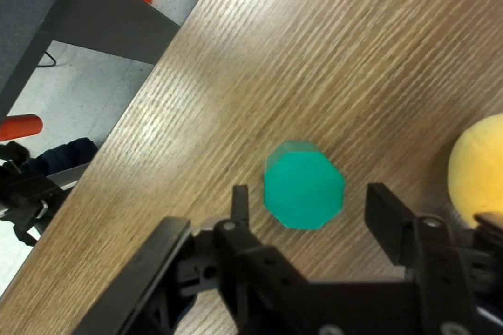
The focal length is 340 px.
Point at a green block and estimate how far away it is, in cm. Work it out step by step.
Pixel: (303, 189)
Edge pixels: (272, 213), (328, 161)
Size in pixels = sqrt((328 - 272)**2 + (213 - 161)**2) = 76 px
True size ~ 3.9 cm
Distance = focal length * true size / size in pixels = 340 * 3.9 / 76 = 17.4 cm
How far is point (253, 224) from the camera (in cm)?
21.0
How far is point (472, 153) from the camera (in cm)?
15.1
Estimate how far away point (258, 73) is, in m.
0.192
